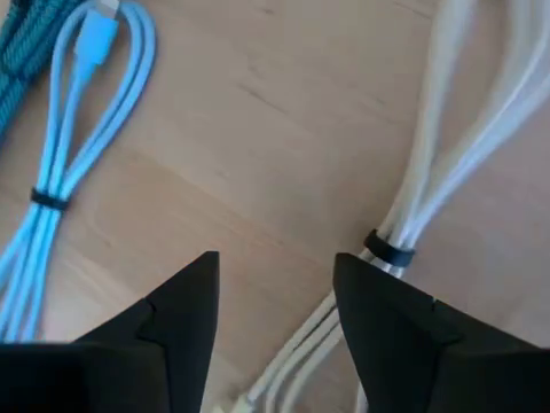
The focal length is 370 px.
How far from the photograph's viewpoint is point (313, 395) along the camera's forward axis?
12.0cm

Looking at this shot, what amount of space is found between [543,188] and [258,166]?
0.077 m

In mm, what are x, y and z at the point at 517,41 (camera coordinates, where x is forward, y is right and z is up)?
(100, 62, 42)

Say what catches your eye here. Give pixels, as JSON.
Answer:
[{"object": "pale blue cable", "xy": [64, 172]}, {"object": "cream cable", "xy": [454, 161]}]

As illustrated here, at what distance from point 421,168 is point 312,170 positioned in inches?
1.20

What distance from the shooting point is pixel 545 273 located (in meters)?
0.103

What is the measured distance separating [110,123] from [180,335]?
0.304 feet

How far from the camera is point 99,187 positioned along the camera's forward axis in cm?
13.3

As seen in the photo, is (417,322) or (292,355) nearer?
(417,322)

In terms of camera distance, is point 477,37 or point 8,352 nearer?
point 8,352

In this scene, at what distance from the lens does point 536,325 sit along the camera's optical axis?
0.343 ft

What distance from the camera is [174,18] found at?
4.76 inches

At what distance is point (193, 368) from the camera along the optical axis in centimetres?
7.3

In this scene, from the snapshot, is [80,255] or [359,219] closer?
[359,219]

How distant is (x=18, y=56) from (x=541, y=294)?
184 millimetres

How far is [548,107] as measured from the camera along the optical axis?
0.100 m

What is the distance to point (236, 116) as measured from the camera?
0.390 ft

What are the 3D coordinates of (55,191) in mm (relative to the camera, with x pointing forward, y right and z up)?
(132, -82, 6)
